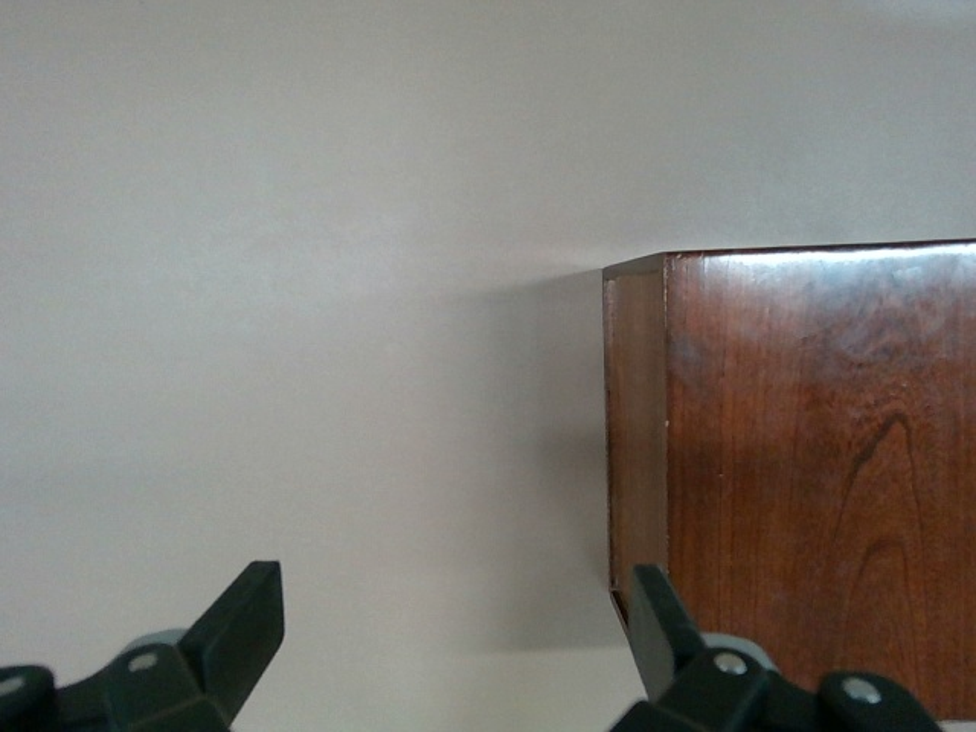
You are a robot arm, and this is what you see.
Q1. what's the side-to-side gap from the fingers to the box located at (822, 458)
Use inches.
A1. It comes to 9in right.

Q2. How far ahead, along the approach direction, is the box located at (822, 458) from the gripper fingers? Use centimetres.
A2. That'd be 24cm.

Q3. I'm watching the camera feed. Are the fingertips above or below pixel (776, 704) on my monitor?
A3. In the picture, the fingertips are above pixel (776, 704).

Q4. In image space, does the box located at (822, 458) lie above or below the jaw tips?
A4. The box located at (822, 458) appears above the jaw tips in the camera image.

